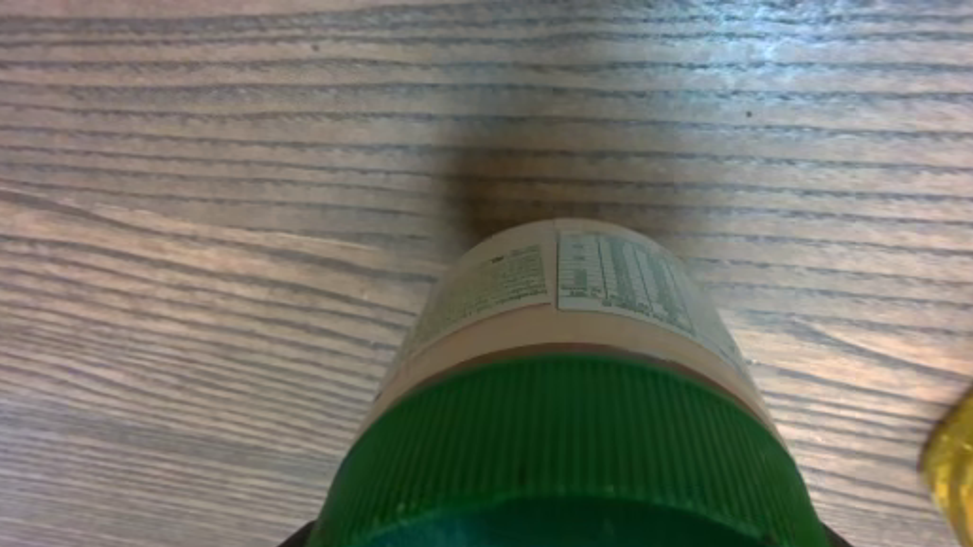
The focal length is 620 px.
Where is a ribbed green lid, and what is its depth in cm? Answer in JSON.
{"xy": [572, 483], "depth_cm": 5.5}
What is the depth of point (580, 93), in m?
0.154
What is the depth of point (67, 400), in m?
0.199
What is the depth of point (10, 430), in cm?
20.6
